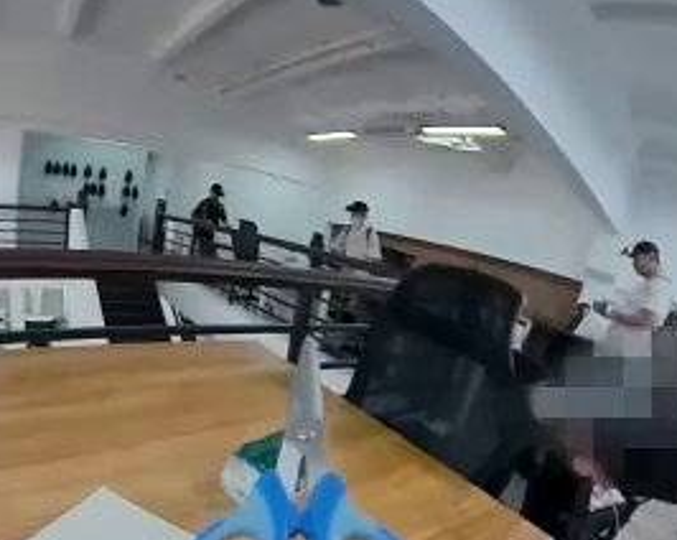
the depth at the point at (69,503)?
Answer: 35.9cm.
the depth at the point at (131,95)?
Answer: 520.8cm.
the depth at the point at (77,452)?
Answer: 46.2cm.
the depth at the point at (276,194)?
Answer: 683.0cm.
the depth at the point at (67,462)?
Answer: 43.4cm.
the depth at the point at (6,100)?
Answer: 401.6cm.
